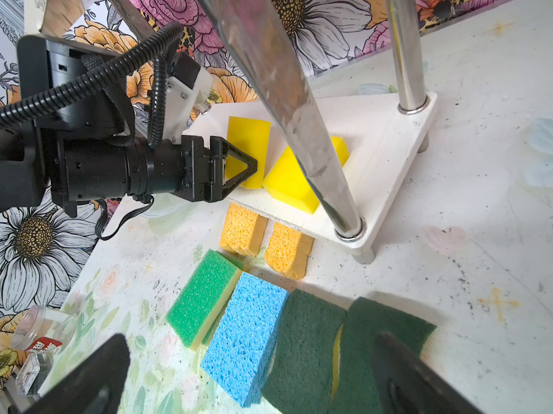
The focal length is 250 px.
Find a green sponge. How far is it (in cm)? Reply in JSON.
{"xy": [298, 387], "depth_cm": 24.6}
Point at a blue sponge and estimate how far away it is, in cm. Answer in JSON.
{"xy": [236, 360], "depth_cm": 28.7}
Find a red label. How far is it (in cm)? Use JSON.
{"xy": [45, 345], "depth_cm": 53.3}
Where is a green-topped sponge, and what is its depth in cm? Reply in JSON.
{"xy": [372, 318], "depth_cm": 24.0}
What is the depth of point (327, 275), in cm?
31.0
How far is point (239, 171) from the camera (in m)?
0.337
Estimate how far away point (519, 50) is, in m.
0.324
